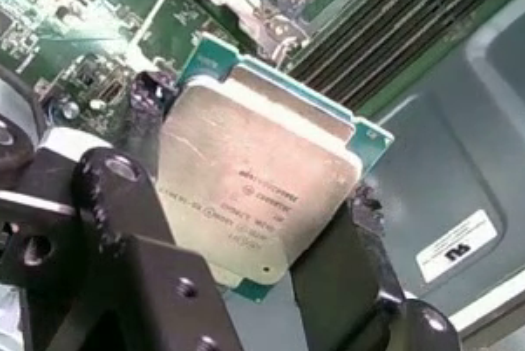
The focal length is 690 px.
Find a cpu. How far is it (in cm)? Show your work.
Pixel: (259, 194)
Edge pixels: (160, 127), (330, 221)
Apparent size = sqrt((330 - 160)^2 + (221 - 127)^2) = 194 px
Actual size: about 4.2 cm
Distance = focal length * actual size / apparent size = 690 * 4.2 / 194 = 14.9 cm
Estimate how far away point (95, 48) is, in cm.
32.2
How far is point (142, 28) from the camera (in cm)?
31.6
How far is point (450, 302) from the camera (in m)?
0.229
